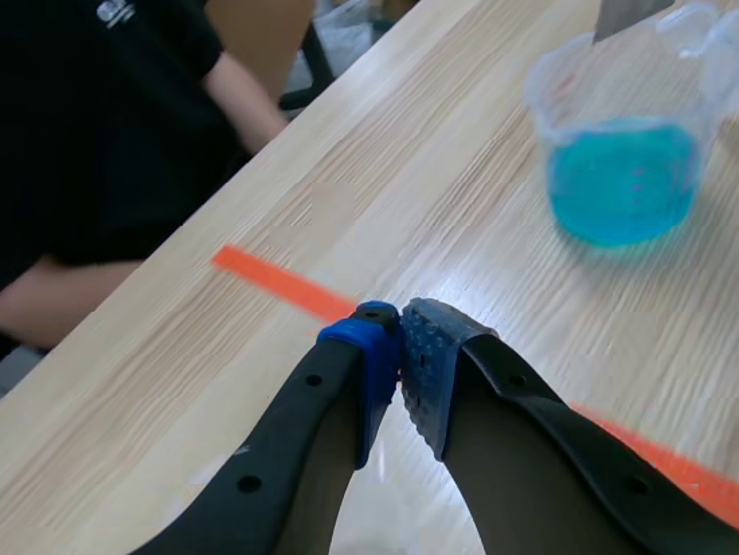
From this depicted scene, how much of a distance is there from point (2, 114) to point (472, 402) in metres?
0.540

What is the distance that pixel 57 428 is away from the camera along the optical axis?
33.9cm

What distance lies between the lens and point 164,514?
27.5cm

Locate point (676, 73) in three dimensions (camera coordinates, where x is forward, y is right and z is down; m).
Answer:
(0.282, 0.161, -0.107)

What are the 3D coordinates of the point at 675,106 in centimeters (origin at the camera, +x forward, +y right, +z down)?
(29.3, 16.7, -9.3)

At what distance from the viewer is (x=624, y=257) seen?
0.961 feet

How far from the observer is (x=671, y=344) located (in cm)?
25.3

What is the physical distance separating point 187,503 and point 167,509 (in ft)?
0.040

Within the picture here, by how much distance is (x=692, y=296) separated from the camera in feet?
0.871

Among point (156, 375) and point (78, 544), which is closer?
point (78, 544)

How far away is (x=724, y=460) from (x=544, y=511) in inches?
7.57

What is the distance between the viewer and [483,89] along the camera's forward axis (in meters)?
0.440

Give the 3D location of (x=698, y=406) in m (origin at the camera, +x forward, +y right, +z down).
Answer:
(0.230, 0.144, 0.057)

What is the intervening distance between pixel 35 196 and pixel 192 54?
0.308 meters

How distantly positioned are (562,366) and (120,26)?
0.566 m

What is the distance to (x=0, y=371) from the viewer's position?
2.003 feet

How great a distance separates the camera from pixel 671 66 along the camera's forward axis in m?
0.282

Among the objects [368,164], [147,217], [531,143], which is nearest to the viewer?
[531,143]

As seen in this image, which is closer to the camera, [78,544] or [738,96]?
[78,544]

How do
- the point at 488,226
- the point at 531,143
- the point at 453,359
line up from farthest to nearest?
1. the point at 531,143
2. the point at 488,226
3. the point at 453,359

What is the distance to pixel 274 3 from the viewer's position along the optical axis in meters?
1.378

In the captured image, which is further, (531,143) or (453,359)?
(531,143)

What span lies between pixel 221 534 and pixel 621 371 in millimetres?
239
